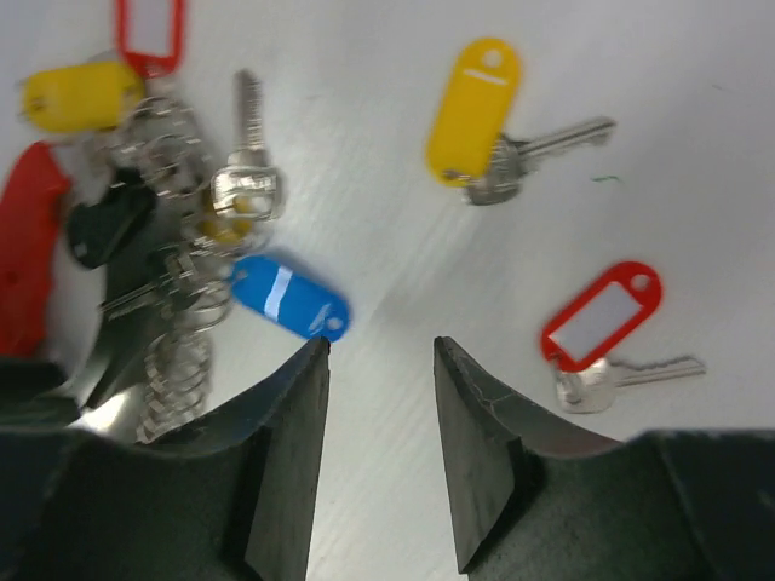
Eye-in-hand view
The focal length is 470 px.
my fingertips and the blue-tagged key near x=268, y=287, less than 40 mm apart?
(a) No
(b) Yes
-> a
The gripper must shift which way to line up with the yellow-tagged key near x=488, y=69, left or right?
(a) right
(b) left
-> a
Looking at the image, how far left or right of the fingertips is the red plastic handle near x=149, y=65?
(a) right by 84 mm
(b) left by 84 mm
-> b
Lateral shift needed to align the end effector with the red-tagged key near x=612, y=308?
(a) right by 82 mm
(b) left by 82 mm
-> a
